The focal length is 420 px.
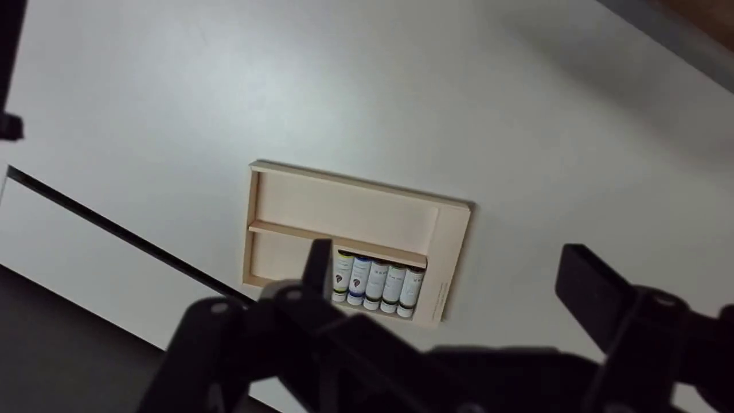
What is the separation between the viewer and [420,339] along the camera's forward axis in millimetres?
629

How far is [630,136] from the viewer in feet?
1.636

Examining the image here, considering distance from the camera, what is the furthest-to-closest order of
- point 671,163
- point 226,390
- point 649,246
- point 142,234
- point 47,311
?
1. point 47,311
2. point 142,234
3. point 649,246
4. point 671,163
5. point 226,390

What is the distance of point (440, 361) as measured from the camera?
0.089m

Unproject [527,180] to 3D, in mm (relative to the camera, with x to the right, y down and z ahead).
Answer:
(198, -36, 529)

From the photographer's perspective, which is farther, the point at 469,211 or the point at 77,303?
the point at 77,303

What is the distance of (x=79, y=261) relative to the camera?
64.4 centimetres

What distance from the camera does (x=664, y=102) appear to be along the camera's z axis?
48.2 centimetres

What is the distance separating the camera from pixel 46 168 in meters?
0.594

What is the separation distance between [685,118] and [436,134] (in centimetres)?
28.4

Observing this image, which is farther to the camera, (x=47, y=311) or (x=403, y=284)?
(x=47, y=311)

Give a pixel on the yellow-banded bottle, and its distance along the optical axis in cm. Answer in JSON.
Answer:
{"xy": [343, 274], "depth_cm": 57.9}

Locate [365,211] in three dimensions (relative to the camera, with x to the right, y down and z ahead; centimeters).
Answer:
(-0.5, 0.4, 56.5)

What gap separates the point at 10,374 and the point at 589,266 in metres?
0.772

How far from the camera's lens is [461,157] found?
528 millimetres

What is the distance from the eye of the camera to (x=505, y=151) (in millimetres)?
519

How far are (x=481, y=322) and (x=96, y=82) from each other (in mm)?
613

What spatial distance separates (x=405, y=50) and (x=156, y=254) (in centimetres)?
46.1
